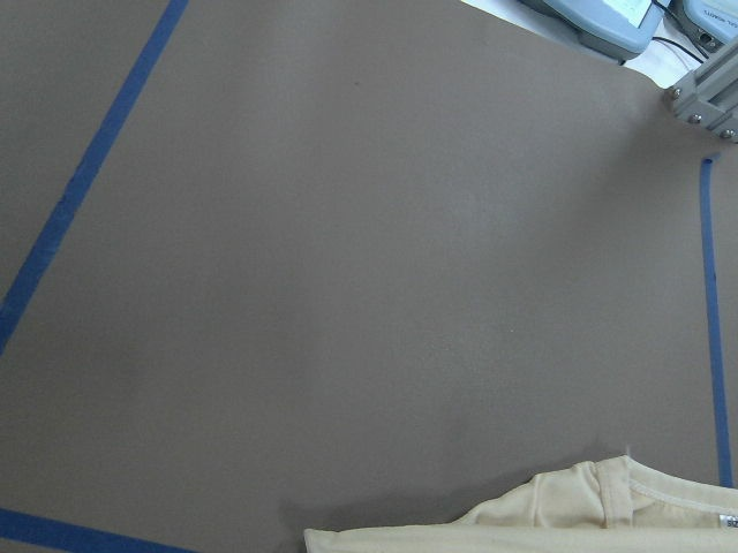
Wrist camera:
Operator: What distance is the point at (27, 172) from the camera at?
Robot: approx. 0.265 meters
Operator: Is the point at (709, 445) at a shallower depth than the point at (75, 304)?
Robot: no
Operator: Work out whether the point at (265, 93) or the point at (580, 90) is the more distant one.
Robot: the point at (580, 90)
Operator: Tell me how far it is between the point at (580, 90) and the point at (709, 445).
Robot: approx. 0.265 meters
Operator: Give an estimate of the distance between the point at (447, 154) and the point at (75, 304).
Robot: approx. 0.232 meters
Operator: Estimate the distance between the camera and the point at (447, 154).
Robot: approx. 0.349 meters
Operator: Check: the point at (38, 184) nearer than 0.6 meters to camera?
Robot: yes
Operator: How distant is the point at (27, 172) from the point at (38, 184)?
Robot: approx. 0.009 meters
